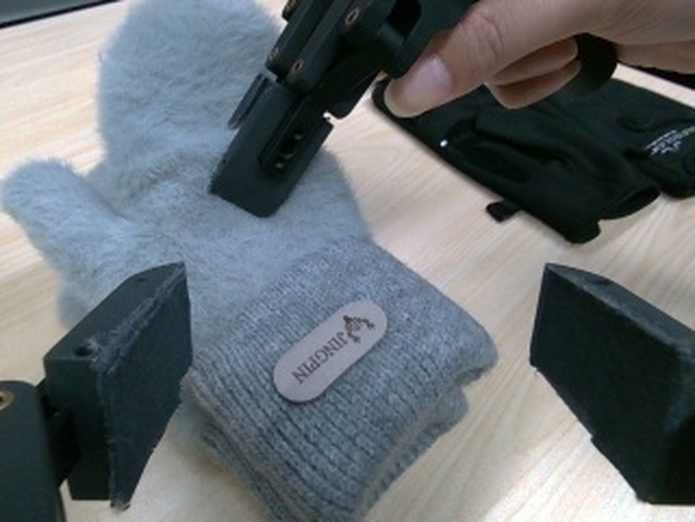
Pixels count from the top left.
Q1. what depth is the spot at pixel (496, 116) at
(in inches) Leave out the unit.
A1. 13.5

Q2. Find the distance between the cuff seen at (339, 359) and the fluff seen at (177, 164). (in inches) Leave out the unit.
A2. 3.3

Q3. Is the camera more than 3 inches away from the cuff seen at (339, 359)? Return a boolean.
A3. True

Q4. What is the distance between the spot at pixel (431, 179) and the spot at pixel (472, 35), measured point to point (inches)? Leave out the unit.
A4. 7.5

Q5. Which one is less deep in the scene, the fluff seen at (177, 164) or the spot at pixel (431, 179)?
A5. fluff seen at (177, 164)

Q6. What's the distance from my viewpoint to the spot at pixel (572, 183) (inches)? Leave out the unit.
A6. 11.6

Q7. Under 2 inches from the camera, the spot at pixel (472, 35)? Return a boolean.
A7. False

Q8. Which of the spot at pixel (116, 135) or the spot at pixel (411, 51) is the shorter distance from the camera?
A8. spot at pixel (411, 51)

